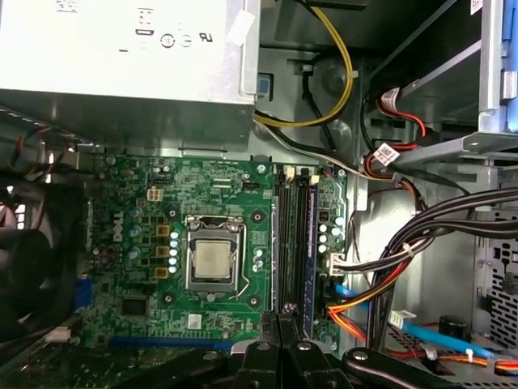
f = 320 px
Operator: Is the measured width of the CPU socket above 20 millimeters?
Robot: Yes.
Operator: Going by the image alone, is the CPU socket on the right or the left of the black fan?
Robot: right
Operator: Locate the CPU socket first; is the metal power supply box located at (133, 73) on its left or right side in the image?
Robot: left
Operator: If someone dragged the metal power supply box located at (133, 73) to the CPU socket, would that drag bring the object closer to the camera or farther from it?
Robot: farther
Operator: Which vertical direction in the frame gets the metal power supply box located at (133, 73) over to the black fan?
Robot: down
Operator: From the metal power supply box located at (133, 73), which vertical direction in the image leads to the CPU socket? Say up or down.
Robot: down
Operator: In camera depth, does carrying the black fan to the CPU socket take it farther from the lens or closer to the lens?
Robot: farther
